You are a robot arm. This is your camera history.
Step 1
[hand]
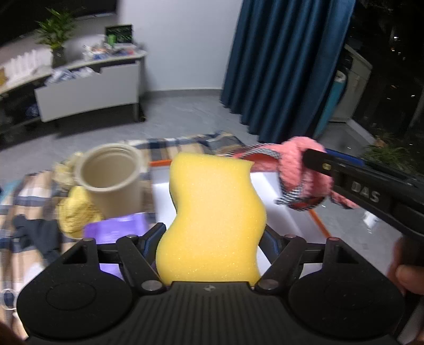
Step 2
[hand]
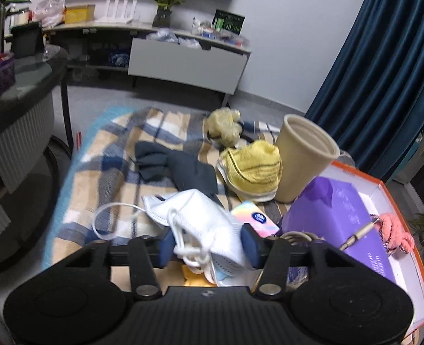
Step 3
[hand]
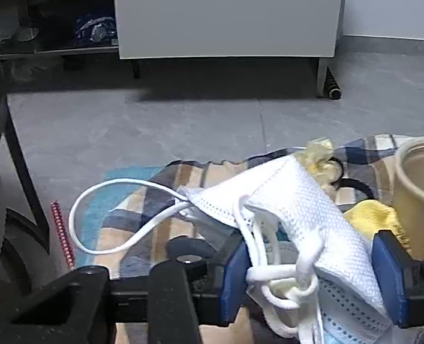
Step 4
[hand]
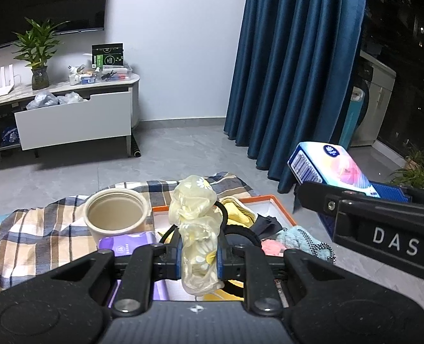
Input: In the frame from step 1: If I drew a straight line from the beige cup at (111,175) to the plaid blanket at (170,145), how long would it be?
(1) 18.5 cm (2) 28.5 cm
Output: 1
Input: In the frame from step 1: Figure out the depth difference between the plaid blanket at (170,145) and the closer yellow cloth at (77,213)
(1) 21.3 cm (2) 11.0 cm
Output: 1
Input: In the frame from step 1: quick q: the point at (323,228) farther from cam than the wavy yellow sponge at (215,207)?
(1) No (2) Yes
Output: 2
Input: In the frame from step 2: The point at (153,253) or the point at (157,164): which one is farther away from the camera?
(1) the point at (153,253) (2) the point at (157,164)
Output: 2
